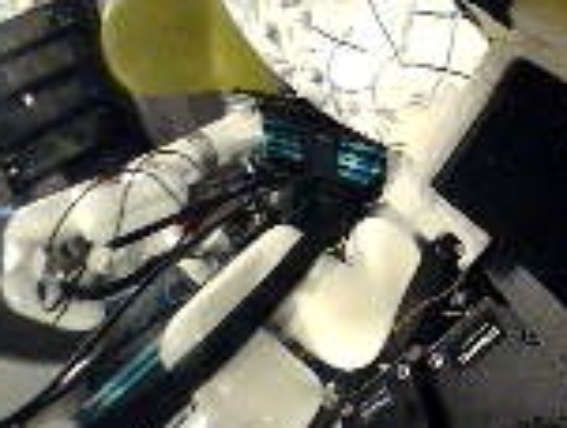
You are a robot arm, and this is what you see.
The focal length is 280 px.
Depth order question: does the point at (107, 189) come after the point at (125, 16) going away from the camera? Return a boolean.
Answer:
False
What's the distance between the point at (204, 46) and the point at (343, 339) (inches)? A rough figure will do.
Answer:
Around 42 in.
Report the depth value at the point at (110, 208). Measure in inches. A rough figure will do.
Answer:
I'd say 17 in.
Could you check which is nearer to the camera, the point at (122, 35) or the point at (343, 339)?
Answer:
It looks like the point at (343, 339) is nearer.
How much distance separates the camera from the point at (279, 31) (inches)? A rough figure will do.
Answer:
Looks like 16 in.
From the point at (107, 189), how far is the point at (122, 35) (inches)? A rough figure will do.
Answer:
The distance is about 27 in.
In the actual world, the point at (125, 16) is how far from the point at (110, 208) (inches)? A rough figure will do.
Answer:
29 in or so.
